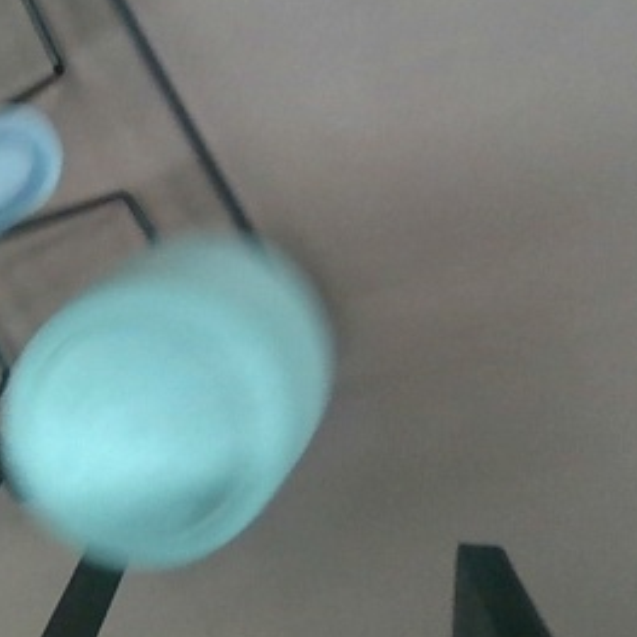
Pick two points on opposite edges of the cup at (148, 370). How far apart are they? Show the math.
Real size: about 7.0 cm
Edge pixels: (89, 291), (256, 514)
Size in pixels = sqrt((256 - 89)^2 + (514 - 291)^2) = 279 px
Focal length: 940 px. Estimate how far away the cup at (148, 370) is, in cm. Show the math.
Distance from the camera = focal length * real size / size in pixels = 940 * 7.0 / 279 = 23.6 cm
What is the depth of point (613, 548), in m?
0.346
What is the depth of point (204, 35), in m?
0.320
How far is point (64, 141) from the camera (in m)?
0.334
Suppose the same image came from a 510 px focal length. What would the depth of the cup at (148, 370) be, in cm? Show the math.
Distance from the camera = focal length * real size / size in pixels = 510 * 7.0 / 279 = 12.8 cm
